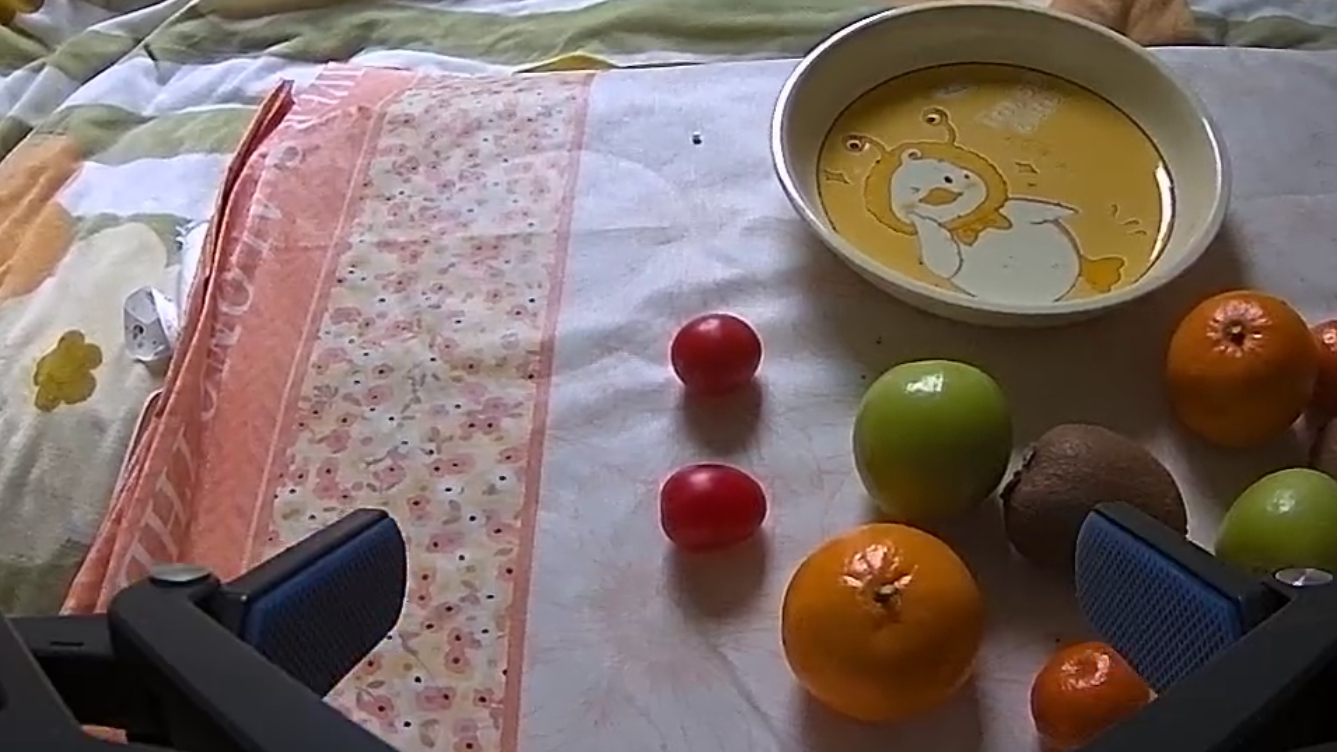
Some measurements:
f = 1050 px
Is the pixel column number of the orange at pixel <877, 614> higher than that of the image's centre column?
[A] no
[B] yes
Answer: B
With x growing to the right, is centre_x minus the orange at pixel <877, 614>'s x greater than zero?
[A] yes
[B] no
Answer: B
